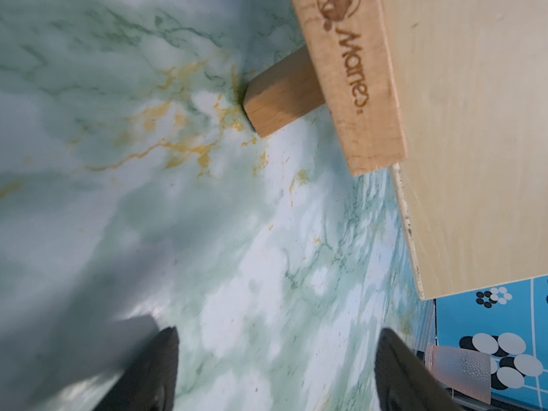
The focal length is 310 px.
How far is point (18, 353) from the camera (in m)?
0.063
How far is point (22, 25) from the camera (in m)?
0.064
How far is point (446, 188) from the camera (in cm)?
14.3
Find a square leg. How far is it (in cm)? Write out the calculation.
Location: (282, 98)
Edge pixels: (269, 68), (297, 118)
Size in the image = sqrt((297 - 269)^2 + (118 - 68)^2) = 57 px
Real size: about 2.1 cm
Depth = focal length * real size / size in the image = 310 * 2.1 / 57 = 11.4 cm
